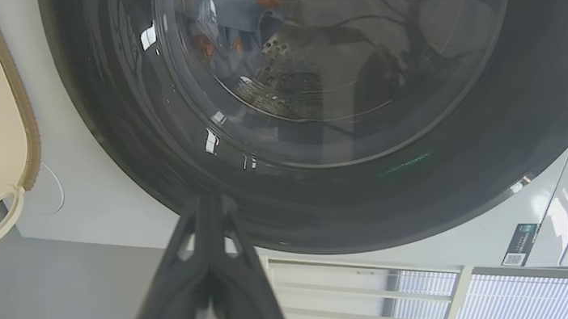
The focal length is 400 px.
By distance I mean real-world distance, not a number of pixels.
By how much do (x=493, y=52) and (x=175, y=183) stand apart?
0.299 meters

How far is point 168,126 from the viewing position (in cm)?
36.6

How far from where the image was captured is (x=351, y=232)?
0.405m

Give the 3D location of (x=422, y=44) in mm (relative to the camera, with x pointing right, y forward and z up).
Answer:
(116, 350, 98)

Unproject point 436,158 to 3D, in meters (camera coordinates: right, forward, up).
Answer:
(0.134, 0.377, 0.001)

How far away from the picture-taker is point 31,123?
1.290 ft

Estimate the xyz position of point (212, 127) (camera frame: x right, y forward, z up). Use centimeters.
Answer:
(-7.2, 39.4, 3.2)

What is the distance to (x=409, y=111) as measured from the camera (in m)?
0.372

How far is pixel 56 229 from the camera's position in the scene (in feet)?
1.638

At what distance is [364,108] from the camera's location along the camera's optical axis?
38.5cm

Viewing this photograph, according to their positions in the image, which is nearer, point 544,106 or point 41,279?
point 544,106

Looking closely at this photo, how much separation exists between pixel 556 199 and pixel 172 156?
0.373 meters

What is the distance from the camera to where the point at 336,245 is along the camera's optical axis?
41.0 cm

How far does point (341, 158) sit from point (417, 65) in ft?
0.351

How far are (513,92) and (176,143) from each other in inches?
11.39

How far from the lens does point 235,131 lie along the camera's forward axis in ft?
1.322

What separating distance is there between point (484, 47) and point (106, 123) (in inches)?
13.00

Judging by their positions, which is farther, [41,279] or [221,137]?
[41,279]

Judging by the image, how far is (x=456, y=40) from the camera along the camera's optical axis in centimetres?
34.0

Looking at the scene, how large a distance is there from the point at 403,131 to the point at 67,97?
33.8 centimetres

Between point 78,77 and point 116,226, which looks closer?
point 78,77
